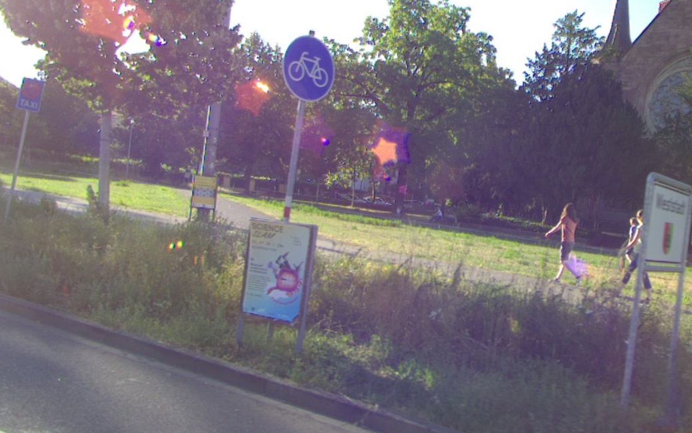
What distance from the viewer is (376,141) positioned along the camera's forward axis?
54.4 m

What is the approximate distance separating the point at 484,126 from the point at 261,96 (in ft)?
61.7

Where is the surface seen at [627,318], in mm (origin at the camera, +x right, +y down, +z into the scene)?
(2854, 996, 6358)

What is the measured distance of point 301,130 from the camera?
61181 mm

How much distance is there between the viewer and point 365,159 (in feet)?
191

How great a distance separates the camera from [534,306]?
6645mm

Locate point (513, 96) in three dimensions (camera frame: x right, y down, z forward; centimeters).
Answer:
(1190, -826, 4585)

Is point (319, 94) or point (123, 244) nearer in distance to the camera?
point (319, 94)

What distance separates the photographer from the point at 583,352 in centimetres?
642

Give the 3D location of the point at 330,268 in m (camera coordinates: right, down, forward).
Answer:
(-0.19, 0.70, 9.41)

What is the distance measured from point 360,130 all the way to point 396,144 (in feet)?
13.2

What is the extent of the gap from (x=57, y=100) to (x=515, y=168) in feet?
193

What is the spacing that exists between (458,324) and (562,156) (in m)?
35.1

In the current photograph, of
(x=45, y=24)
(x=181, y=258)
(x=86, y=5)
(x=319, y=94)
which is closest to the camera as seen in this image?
(x=319, y=94)

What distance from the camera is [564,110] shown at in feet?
139

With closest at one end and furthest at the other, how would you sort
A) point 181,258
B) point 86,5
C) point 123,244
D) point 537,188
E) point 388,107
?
point 123,244, point 181,258, point 86,5, point 537,188, point 388,107

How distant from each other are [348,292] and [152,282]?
7.59ft

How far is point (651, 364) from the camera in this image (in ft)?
18.0

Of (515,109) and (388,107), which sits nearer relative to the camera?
(515,109)

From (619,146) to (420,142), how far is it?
45.4 ft

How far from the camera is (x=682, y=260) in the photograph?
17.3 feet

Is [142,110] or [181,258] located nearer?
[181,258]

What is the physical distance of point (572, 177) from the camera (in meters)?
38.9
